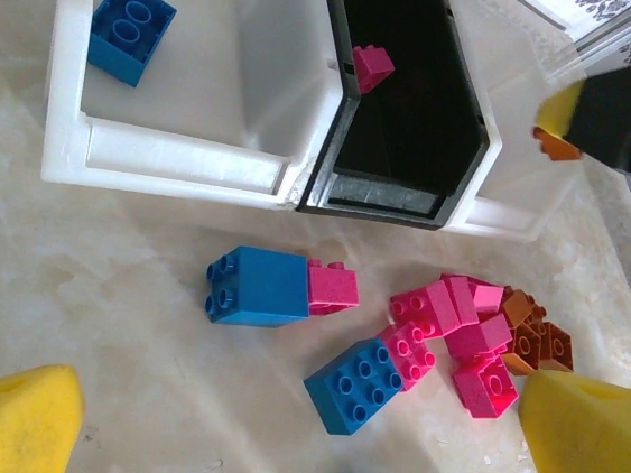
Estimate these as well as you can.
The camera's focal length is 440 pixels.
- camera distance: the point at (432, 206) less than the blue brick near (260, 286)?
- No.
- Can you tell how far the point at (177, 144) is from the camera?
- Along the camera's viewing axis, the point at (177, 144) is 190 millimeters out.
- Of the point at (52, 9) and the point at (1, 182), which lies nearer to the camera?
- Weighing the point at (52, 9) against the point at (1, 182) for camera distance, the nearer is the point at (1, 182).
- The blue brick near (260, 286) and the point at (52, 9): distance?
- The Euclidean distance from the blue brick near (260, 286) to the point at (52, 9) measures 181 millimeters.
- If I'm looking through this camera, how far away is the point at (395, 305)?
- The z-distance from the camera to the point at (395, 305) is 291 millimeters.
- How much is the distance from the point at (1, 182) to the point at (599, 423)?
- Between the point at (1, 182) and the point at (599, 423), the distance is 218 millimeters.
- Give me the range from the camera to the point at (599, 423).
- The point at (599, 423) sits 74 millimeters from the camera.
